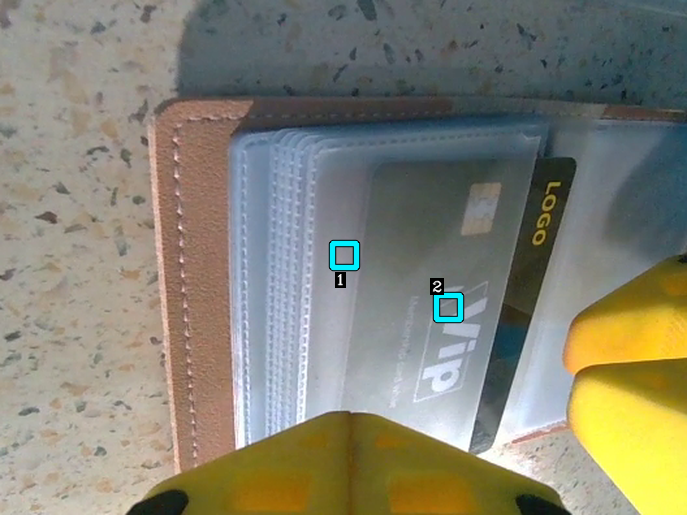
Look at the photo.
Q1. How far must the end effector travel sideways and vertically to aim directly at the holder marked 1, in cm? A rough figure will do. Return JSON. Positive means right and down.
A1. {"right_cm": 0, "down_cm": -3}

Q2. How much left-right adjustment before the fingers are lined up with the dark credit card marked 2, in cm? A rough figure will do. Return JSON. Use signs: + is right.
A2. {"right_cm": 2}

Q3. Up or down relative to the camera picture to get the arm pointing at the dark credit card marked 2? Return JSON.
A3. {"value": "up"}

